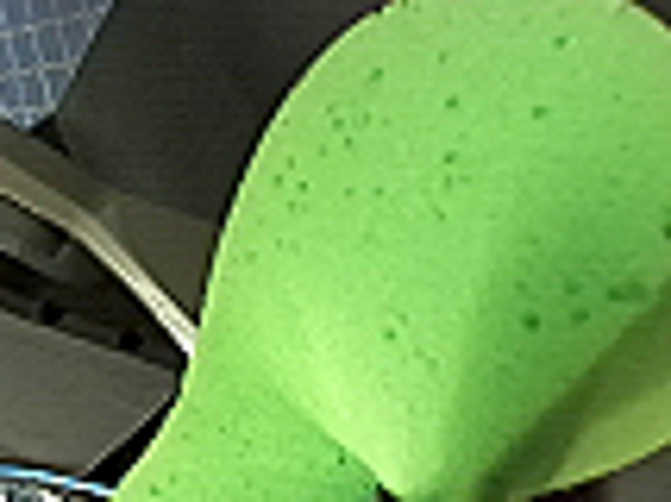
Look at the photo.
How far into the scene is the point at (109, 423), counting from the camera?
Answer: 23.7 centimetres
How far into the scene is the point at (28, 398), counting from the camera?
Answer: 23.4 centimetres
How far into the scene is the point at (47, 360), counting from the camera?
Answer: 21.8 centimetres
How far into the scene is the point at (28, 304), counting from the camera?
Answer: 20.5 centimetres
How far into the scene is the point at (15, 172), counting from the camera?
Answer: 22.4 centimetres
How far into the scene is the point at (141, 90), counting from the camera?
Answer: 39.4 centimetres
